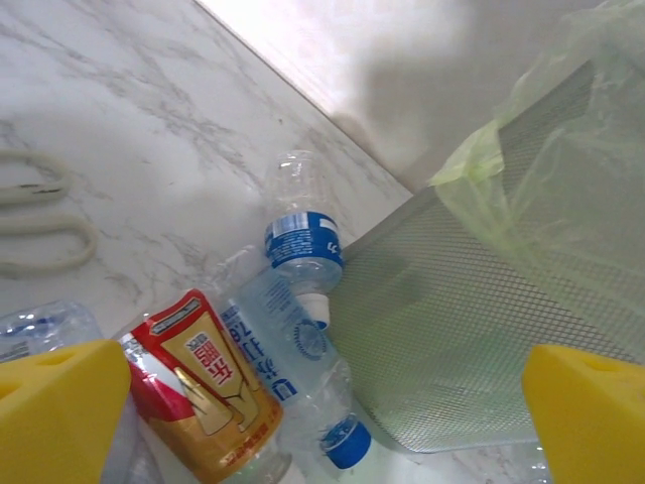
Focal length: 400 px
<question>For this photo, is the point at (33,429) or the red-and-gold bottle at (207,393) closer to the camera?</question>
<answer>the point at (33,429)</answer>
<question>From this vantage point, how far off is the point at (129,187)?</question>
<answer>about 11.5 inches</answer>
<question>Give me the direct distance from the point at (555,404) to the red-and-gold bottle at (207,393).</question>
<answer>about 6.4 inches</answer>
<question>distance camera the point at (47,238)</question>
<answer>about 9.2 inches</answer>
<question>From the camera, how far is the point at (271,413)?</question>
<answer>about 8.5 inches</answer>
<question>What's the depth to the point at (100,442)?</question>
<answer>about 3.4 inches</answer>
